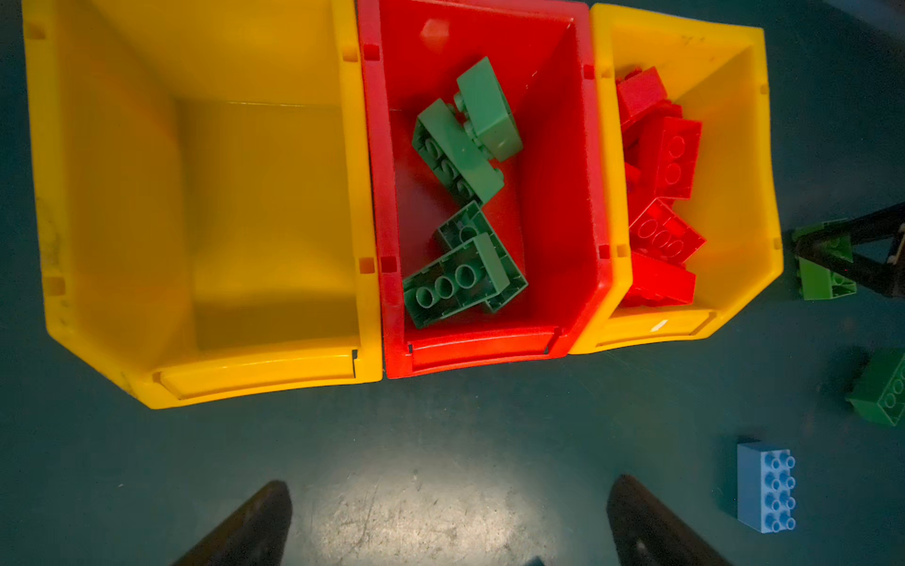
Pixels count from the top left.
After a pan to centre the blue brick at (765, 462) that stops halfway, on which side of centre does the blue brick at (765, 462) remain, left or right?
right

In image pixels, stepping by dx = x of the green lego at (466, 278) minus x of the blue brick at (765, 462) moves you which way, left or right?
left

